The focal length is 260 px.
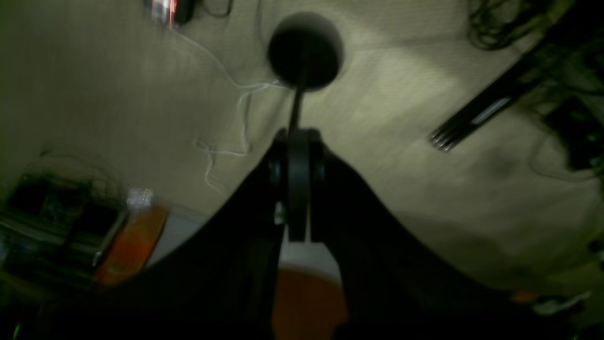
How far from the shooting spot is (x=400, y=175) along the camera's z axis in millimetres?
311

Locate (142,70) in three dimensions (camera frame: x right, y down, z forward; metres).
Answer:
(-0.158, -0.098, 0.254)

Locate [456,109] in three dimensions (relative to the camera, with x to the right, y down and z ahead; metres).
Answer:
(0.148, -0.059, 0.248)

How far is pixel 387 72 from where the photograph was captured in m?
0.232

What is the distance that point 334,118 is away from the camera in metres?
0.267

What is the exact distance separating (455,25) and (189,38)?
22.2cm

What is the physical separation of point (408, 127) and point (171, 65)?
9.55 inches

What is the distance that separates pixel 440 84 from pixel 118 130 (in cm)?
35.4

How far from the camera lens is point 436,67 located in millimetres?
225

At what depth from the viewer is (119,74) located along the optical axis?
25.9 centimetres

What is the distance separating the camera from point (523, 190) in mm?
306

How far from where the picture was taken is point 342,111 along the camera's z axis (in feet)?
0.856

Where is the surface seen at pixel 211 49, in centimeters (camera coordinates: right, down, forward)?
(-8.2, -10.9, 23.4)

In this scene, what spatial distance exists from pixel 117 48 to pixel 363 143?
0.259 metres

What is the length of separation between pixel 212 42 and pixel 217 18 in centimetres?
2.1

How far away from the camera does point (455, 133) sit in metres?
0.265

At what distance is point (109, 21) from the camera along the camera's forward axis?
0.226 meters
